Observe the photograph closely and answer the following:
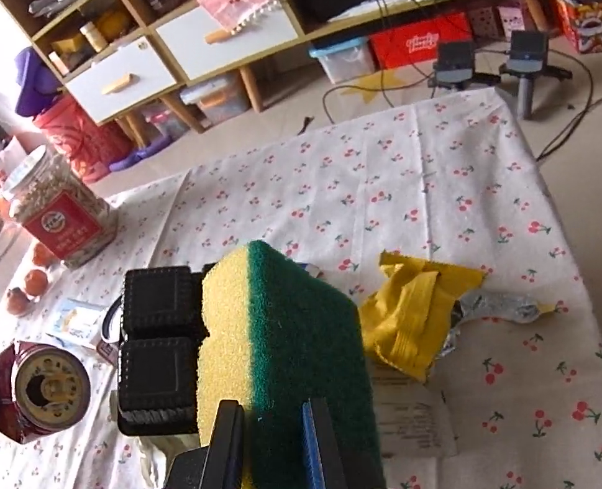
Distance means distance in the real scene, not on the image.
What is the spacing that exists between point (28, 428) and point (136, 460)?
14.1 cm

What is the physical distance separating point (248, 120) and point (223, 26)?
321 mm

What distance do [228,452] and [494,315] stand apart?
0.244 meters

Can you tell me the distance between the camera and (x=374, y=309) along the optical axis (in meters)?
0.285

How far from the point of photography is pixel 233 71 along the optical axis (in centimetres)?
127.8

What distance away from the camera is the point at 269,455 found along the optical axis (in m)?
0.102

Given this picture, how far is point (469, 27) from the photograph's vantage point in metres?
1.112

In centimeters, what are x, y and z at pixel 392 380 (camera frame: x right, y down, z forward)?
(5.9, 8.5, 27.3)

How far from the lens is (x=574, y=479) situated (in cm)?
19.0

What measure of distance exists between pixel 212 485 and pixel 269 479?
0.102ft

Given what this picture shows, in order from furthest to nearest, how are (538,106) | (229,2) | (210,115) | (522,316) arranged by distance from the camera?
(210,115)
(229,2)
(538,106)
(522,316)

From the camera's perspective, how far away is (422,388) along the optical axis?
0.873 feet

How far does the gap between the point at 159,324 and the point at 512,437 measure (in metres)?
0.221

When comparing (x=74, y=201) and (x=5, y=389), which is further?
(x=74, y=201)

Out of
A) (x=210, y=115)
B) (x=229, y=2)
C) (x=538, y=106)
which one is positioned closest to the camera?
(x=538, y=106)

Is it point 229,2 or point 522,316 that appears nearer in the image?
point 522,316

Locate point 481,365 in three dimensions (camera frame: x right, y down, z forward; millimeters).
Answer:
(114, 73, 260)

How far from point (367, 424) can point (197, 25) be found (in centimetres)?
123.2

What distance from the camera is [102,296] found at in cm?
48.3

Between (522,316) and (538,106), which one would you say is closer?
(522,316)

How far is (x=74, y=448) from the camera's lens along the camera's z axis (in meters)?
0.345

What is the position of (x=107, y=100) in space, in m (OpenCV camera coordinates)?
(-0.615, -0.479, 1.315)

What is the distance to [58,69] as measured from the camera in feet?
3.995
